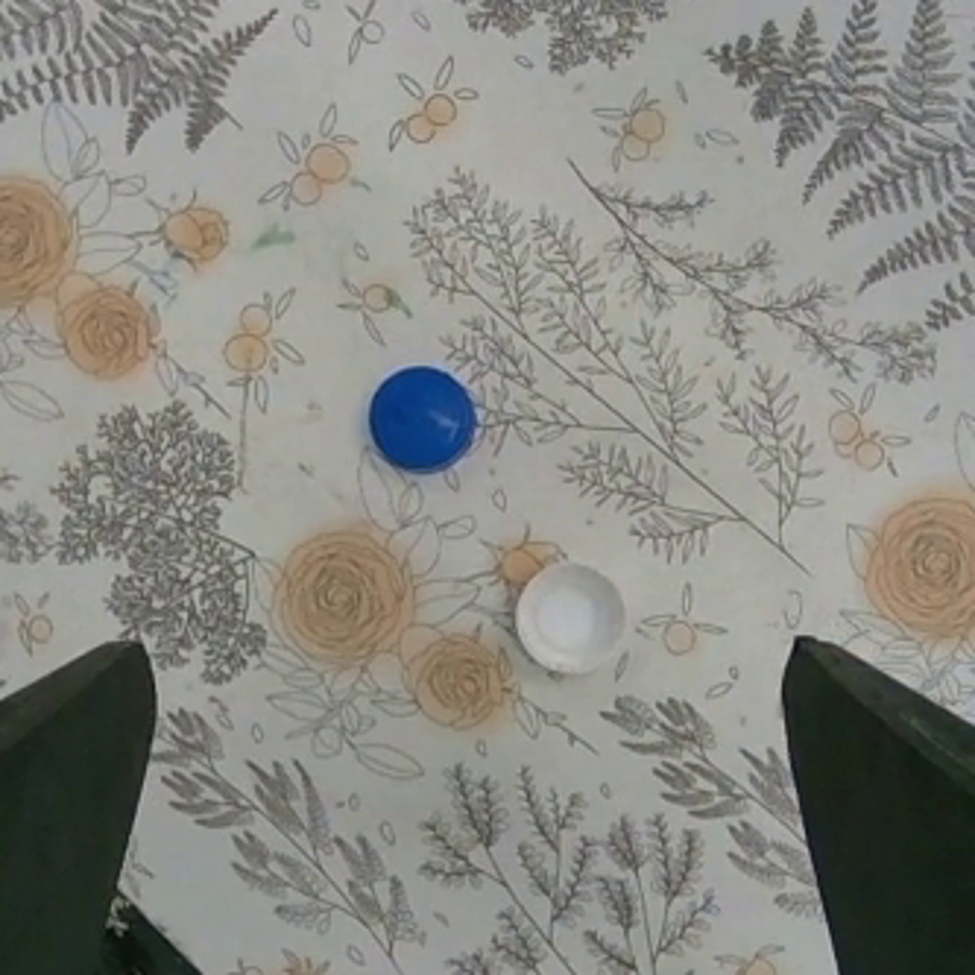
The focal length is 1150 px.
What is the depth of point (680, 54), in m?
0.336
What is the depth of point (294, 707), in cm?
33.6
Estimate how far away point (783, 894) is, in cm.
32.8
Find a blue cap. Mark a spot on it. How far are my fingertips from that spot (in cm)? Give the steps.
Where the fingertips would meet: pixel (467, 667), depth ≈ 14.9 cm
Blue cap: pixel (423, 417), depth ≈ 32.4 cm
Forward = object depth - fingertip depth = 32.4 - 14.9 = 17.5 cm
Right of the fingertips ≈ -1.4 cm
Down from the fingertips ≈ -4.8 cm
Distance = √(forward² + right² + down²) = √(17.5² + (-1.4)² + (-4.8)²) = 18.2 cm
